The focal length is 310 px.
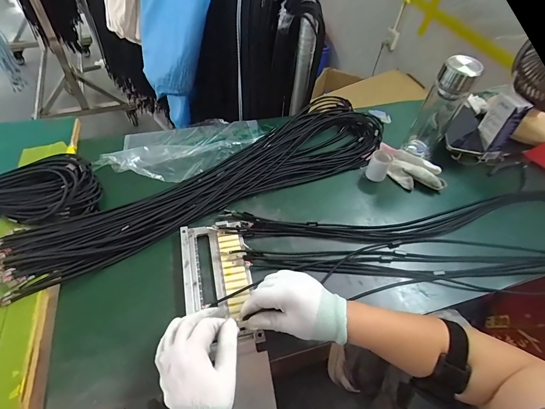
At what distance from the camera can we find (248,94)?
787 mm

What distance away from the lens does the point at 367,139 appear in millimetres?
671

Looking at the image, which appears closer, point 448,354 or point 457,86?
point 448,354

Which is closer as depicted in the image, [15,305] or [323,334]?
[323,334]

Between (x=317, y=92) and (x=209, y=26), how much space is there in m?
1.37

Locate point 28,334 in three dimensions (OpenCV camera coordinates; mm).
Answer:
(-311, 166, 390)

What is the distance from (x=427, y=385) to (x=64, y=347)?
0.45 meters

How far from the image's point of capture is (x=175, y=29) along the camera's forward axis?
0.77 metres

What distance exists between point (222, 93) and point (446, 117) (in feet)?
1.83

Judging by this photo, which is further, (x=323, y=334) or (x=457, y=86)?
(x=457, y=86)

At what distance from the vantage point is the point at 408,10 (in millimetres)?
1592

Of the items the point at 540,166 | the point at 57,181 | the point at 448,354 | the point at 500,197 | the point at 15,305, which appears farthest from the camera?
the point at 540,166

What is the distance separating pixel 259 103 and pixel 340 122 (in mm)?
206

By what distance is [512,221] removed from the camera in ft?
1.98

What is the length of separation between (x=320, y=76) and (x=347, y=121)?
1.40 meters

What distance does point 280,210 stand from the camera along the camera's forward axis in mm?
567

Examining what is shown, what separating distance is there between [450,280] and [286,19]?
0.56m

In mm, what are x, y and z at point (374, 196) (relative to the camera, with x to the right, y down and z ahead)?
(199, -16, 598)

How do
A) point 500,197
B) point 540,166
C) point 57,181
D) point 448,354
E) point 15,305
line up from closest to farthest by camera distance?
point 448,354
point 15,305
point 57,181
point 500,197
point 540,166

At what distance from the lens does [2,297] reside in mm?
403

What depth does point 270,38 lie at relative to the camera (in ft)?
2.07

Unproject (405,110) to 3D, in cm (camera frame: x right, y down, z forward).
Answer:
(30.5, -21.6, 70.3)

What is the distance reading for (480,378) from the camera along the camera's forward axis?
348 mm
